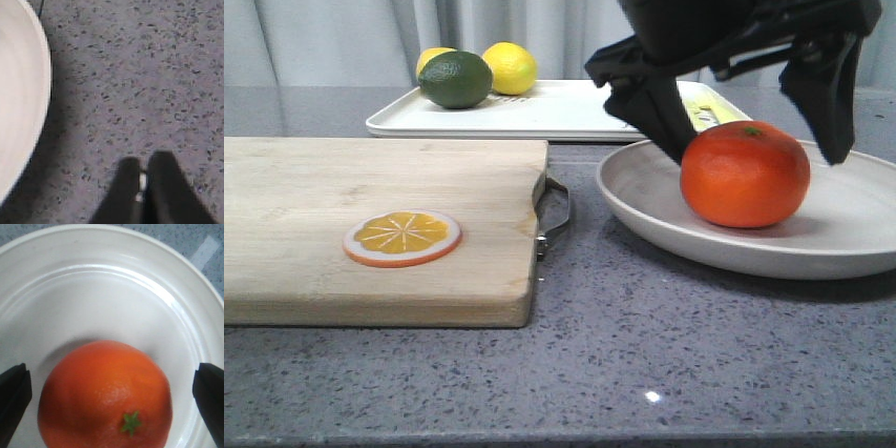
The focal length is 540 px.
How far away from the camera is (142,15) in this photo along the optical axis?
29.4 centimetres

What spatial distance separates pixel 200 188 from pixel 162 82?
0.058 metres

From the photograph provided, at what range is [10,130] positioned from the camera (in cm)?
24.7

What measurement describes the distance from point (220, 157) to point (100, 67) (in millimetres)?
76

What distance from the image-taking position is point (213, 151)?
244 millimetres

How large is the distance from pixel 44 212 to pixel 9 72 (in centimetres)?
7.1

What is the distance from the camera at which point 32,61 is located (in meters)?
0.252

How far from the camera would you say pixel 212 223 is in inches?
3.43

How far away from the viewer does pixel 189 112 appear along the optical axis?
0.842 ft

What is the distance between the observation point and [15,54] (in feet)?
0.869

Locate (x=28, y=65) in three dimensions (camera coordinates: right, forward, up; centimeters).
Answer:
(-3.9, 25.5, 2.2)

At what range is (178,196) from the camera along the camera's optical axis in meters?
0.095

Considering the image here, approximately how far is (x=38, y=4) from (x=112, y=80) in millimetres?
69

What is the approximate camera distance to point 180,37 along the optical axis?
0.283 m

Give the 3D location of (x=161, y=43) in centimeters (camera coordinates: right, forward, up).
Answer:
(2.6, 28.2, 3.6)

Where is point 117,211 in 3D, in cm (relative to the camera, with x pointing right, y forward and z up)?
(0.1, 9.1, -1.6)
